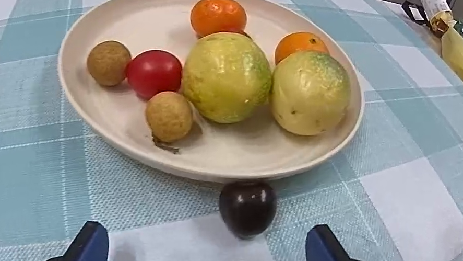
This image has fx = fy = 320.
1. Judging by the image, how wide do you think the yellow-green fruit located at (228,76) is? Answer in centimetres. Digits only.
5.5
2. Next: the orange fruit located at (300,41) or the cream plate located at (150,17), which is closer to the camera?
orange fruit
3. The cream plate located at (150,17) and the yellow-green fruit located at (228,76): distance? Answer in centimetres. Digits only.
14.5
